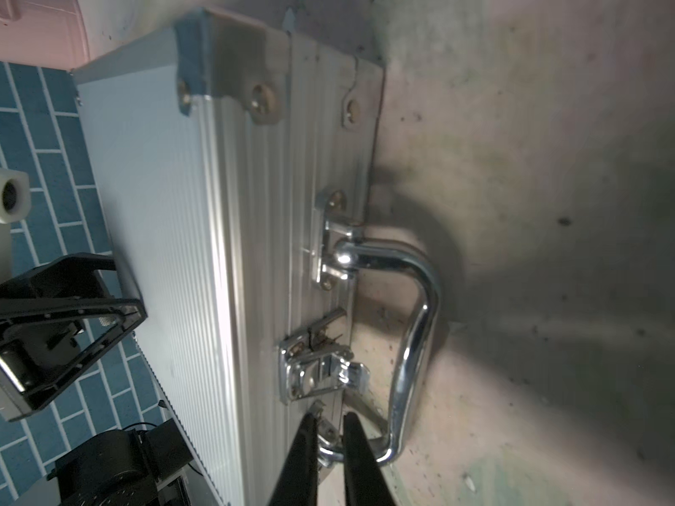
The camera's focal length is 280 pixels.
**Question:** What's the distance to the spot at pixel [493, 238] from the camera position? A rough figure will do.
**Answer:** 9 cm.

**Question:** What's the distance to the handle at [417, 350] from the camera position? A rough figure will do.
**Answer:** 10 cm.

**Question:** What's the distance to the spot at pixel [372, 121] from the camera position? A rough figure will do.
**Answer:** 10 cm.

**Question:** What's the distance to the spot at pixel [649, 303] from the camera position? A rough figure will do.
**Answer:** 7 cm.

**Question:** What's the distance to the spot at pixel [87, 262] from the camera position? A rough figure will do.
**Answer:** 23 cm.

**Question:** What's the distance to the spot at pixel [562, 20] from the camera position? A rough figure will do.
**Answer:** 7 cm.

